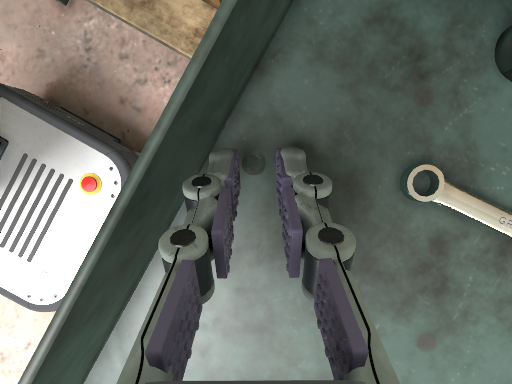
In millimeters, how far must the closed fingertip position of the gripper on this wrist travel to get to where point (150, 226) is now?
52

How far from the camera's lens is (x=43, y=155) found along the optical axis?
684 mm

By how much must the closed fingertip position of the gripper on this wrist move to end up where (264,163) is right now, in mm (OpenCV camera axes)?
(4, -15, 41)

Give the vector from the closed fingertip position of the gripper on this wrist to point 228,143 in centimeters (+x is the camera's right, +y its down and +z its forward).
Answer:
(-1.7, -2.6, 4.2)

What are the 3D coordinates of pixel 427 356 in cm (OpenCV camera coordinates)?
(10.2, 9.8, 18.9)

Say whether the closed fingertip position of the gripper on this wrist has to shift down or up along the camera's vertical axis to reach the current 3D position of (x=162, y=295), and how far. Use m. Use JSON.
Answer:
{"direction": "down", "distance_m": 0.027}

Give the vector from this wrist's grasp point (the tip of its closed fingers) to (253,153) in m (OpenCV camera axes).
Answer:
(-0.002, -0.020, 0.041)

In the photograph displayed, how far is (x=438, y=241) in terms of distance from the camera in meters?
0.185

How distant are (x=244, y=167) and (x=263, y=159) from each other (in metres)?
0.012

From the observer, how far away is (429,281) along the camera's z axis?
0.186 m

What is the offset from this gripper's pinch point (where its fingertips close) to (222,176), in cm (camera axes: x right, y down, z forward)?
(-1.4, -0.5, -1.3)

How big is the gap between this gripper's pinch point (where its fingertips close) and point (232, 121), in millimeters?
59

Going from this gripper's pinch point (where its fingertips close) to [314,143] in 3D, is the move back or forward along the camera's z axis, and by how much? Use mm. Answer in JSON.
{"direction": "forward", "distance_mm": 42}

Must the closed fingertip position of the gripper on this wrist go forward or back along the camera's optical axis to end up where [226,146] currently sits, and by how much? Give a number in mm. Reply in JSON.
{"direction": "forward", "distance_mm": 42}

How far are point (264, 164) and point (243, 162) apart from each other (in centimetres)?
1.2

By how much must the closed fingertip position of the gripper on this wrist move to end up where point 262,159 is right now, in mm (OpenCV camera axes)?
(3, -17, 41)

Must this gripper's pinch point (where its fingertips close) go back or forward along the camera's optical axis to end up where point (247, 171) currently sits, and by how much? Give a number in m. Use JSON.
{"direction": "forward", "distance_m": 0.042}

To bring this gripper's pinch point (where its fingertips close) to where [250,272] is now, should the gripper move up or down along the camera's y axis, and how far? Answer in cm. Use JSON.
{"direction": "down", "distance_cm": 4.9}

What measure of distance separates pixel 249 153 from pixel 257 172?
0.038 ft

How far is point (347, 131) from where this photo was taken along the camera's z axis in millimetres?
181
